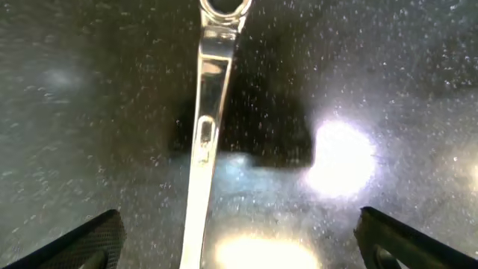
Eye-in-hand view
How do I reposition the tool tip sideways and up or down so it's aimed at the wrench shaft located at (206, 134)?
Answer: left 17 mm, then up 19 mm
